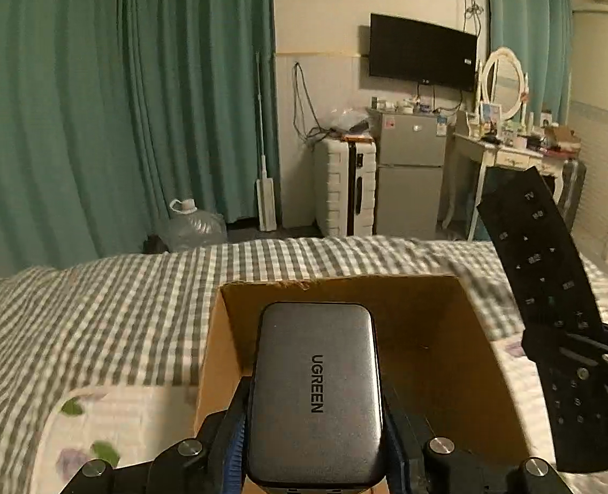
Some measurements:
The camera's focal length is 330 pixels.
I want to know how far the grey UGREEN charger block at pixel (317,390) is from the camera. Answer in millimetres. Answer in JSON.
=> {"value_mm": 86}
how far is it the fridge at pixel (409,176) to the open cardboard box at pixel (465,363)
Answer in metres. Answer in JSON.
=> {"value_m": 1.659}
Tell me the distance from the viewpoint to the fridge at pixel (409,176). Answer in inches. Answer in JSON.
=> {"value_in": 69.6}
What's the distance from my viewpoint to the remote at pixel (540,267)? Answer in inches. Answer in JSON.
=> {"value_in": 4.5}
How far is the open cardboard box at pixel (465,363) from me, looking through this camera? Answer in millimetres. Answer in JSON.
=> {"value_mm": 254}
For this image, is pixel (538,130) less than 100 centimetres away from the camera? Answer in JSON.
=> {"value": false}
